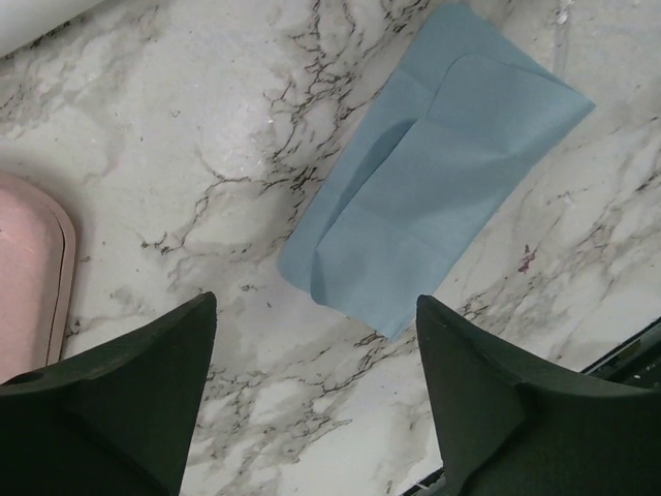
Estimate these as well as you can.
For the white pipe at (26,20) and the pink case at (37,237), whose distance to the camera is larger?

Of the two, the white pipe at (26,20) and the pink case at (37,237), the farther is the pink case.

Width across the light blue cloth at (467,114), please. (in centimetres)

A grasp on the light blue cloth at (467,114) requires a jaw opening of about 7.2 cm.

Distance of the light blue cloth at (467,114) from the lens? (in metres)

Along the camera's viewing axis, the light blue cloth at (467,114) is 0.168 m out.

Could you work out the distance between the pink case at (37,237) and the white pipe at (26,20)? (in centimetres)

In the real scene, the pink case at (37,237) and the white pipe at (26,20) are separated by 8.1 cm, point to point.

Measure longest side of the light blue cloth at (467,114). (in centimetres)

The maximum extent of the light blue cloth at (467,114) is roughly 14.0 cm.

